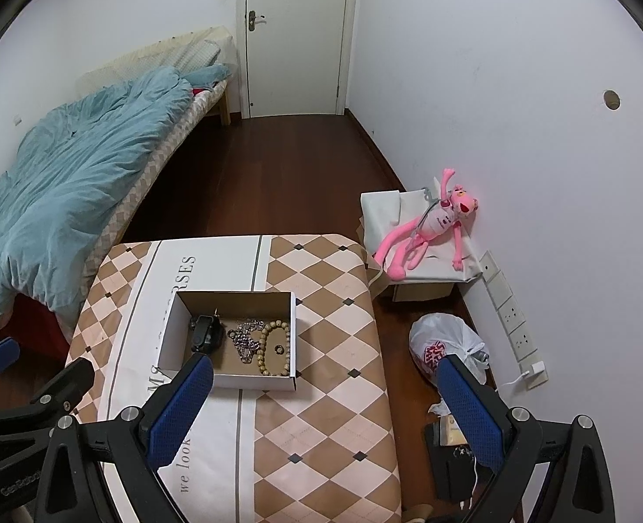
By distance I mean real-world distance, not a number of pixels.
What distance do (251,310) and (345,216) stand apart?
37.86 inches

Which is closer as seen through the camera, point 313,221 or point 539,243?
point 539,243

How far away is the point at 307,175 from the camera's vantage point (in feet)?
4.880

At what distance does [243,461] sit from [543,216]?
0.781 m

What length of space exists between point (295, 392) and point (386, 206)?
0.816 metres

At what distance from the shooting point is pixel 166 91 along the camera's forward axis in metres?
1.029

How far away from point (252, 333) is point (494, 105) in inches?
34.02

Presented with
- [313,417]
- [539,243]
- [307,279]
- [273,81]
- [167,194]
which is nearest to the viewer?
[313,417]

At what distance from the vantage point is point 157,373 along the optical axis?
32.7 centimetres

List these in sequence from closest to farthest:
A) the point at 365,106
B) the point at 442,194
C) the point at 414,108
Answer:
1. the point at 442,194
2. the point at 414,108
3. the point at 365,106

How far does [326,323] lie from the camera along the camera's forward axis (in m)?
0.406

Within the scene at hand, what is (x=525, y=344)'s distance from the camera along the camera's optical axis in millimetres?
557

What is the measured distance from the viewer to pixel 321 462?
0.885 ft

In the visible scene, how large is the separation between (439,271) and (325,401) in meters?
0.634

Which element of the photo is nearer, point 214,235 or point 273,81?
point 214,235

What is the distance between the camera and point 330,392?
0.334 m

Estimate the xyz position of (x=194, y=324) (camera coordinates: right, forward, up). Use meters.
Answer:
(-0.199, 0.378, -0.095)

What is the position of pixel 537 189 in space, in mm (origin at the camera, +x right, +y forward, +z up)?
(540, 497, 191)

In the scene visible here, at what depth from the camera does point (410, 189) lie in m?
1.250

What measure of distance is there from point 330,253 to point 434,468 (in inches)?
26.82

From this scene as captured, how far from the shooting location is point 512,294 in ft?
2.040

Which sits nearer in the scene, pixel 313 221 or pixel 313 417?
pixel 313 417

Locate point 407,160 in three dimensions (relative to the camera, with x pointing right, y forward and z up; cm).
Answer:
(42.9, 124.0, 51.4)
